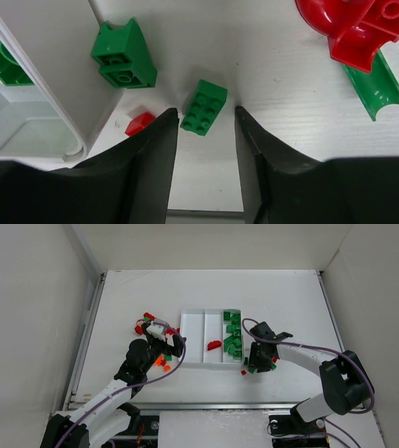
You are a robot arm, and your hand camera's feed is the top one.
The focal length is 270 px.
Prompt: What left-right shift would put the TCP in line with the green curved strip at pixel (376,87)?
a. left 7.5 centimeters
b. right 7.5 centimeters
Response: b. right 7.5 centimeters

